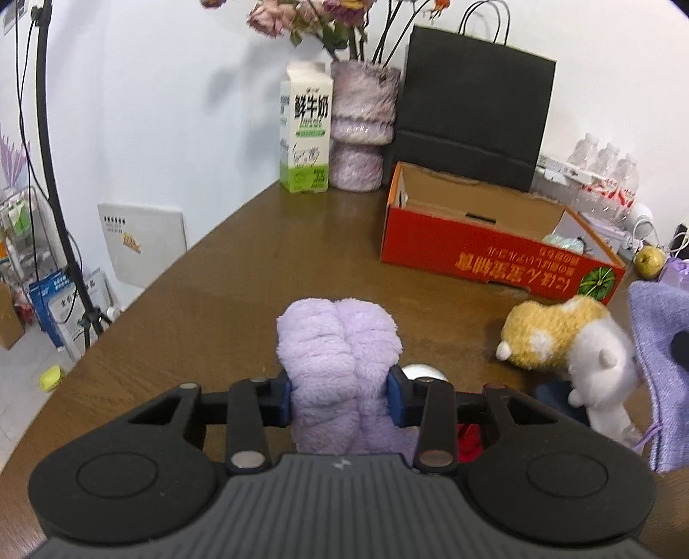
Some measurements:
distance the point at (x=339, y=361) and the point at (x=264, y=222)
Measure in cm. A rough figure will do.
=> About 35 cm
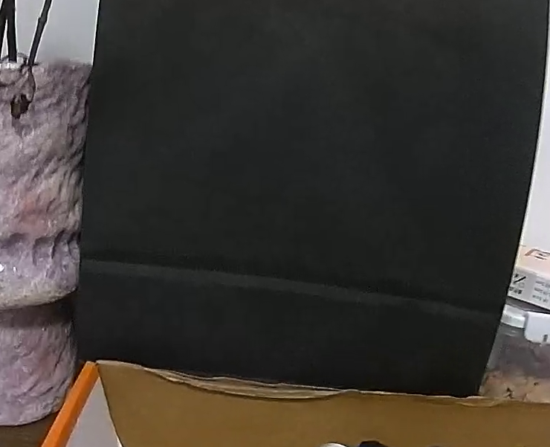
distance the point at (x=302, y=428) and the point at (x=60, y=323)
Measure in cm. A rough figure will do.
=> About 17 cm
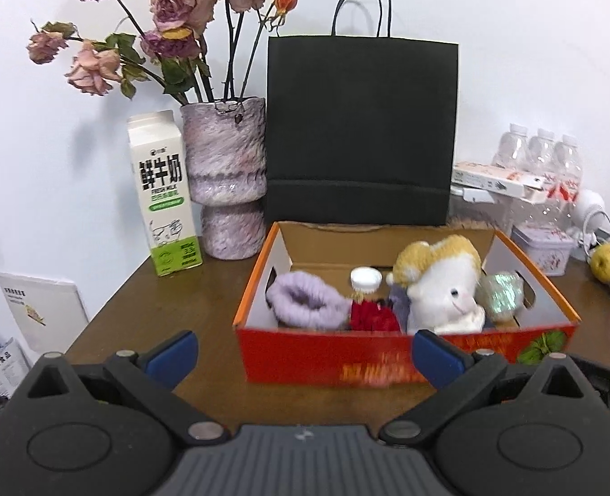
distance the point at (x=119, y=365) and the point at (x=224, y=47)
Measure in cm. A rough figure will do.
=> About 53 cm
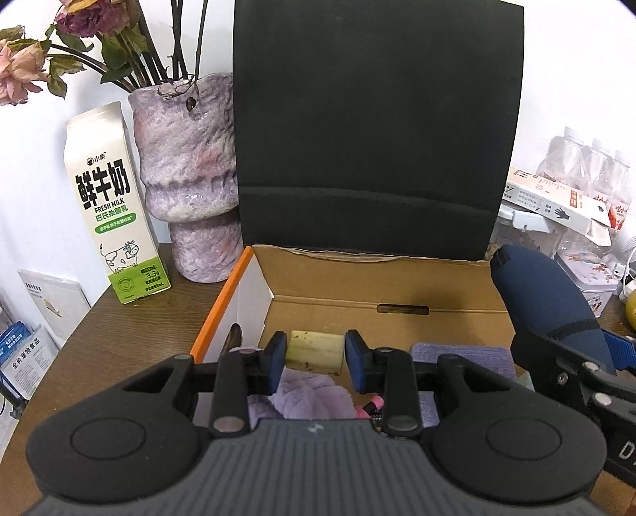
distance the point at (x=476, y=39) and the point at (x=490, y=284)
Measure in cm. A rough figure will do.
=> About 24 cm
